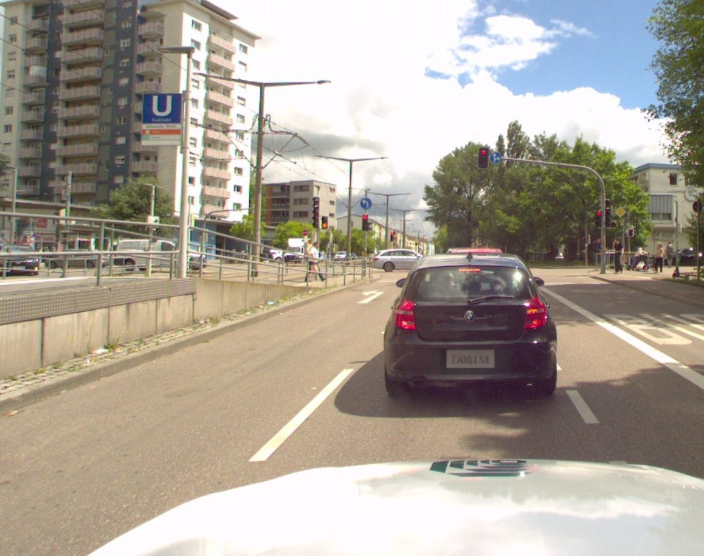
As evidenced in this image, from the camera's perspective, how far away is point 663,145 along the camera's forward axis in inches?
831

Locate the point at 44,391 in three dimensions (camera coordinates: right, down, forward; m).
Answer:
(-2.95, 1.08, 6.74)

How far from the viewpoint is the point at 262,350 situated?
29.9 feet

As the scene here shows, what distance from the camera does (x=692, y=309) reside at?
40.2 feet

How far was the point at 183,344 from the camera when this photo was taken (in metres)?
9.53

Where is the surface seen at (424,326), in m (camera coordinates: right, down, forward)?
(0.71, 0.43, 5.43)

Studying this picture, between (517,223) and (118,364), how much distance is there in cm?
5764

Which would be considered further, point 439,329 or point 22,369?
point 22,369

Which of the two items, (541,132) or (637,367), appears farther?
(541,132)

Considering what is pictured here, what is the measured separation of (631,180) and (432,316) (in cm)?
5865

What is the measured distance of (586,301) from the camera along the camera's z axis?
48.0ft

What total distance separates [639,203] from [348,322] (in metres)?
49.7

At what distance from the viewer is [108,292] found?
8.72 metres

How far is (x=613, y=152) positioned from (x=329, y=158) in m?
28.8

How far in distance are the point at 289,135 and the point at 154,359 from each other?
895 inches

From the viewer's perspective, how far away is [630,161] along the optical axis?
2074 inches

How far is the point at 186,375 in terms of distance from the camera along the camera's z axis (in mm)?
7393

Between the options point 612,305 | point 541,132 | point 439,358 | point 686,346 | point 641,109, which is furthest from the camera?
point 541,132

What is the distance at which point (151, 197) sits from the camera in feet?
219

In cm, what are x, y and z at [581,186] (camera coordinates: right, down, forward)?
(2331, -912, 5590)

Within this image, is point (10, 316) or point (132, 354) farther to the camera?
point (132, 354)

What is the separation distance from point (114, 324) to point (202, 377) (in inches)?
84.0

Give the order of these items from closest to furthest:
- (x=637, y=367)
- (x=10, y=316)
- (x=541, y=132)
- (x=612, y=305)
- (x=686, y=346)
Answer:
1. (x=637, y=367)
2. (x=10, y=316)
3. (x=686, y=346)
4. (x=612, y=305)
5. (x=541, y=132)
